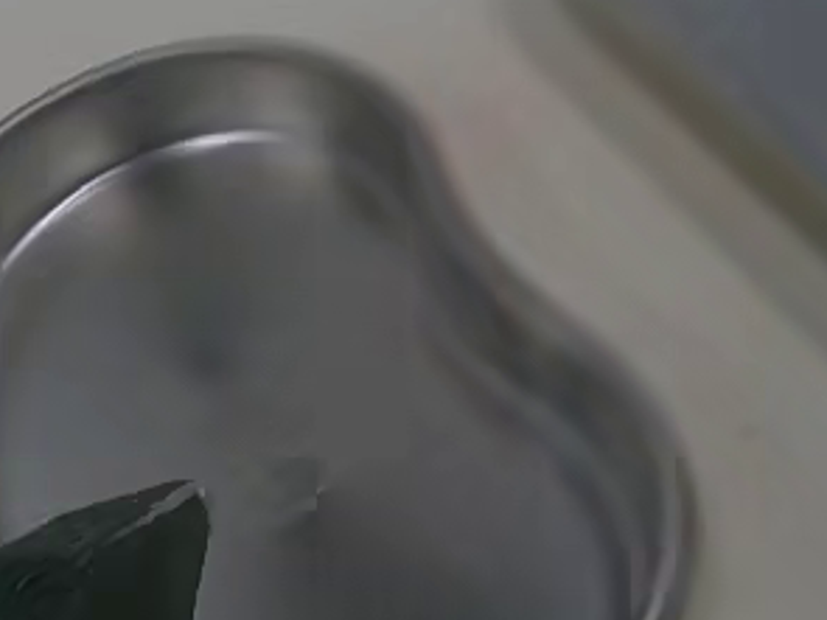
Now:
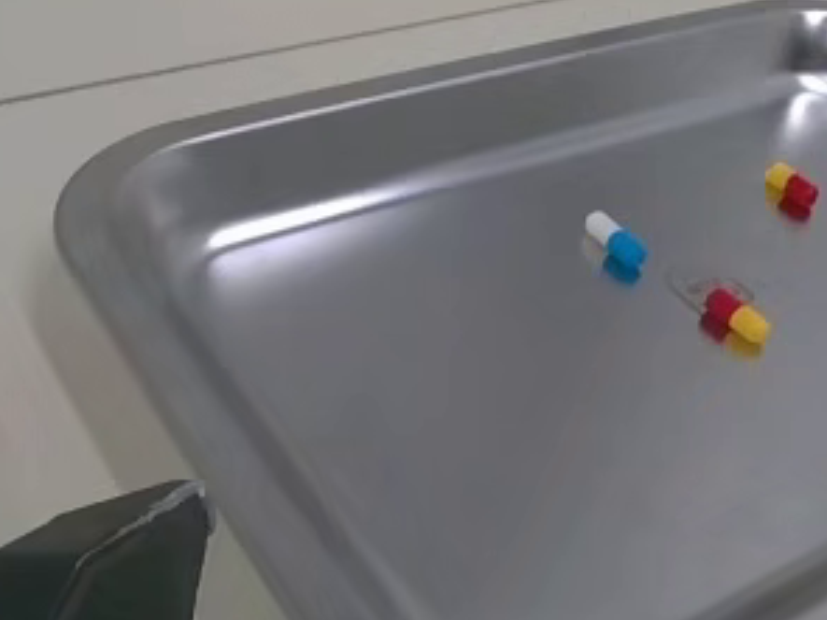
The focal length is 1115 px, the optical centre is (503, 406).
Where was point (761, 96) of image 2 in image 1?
out of view
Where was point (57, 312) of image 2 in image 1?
[534, 18]
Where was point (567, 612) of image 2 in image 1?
out of view
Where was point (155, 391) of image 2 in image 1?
[693, 74]
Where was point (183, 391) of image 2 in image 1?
[722, 72]
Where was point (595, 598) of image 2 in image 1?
out of view
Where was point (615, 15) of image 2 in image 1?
out of view
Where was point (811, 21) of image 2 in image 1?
out of view
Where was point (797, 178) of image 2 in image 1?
out of view
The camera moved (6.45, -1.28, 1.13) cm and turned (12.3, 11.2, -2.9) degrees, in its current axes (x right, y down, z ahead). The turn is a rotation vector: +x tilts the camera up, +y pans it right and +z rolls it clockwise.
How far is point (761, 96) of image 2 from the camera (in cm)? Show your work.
Match in image 1: out of view, so can't triangulate
Estimated depth ≈ 40.1 cm
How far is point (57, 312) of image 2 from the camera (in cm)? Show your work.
Match in image 1: (534, 18)
Lens distortion: small
Without the rotation = (534, 18) rotated by (-12.3, -11.2, 2.9) degrees = (330, 265)
Shift in x = 330 - 57 = 273 px
Pixels from centre = 330 - 503 = -173 px
Depth = (focal length * move right - pixels from centre * move ahead) / shift = (1115 * 6.45 - (-173) * 1.13) / 273 = (7191.75 - (-195.49)) / 273 = 7387.24 / 273 = 27.1 cm
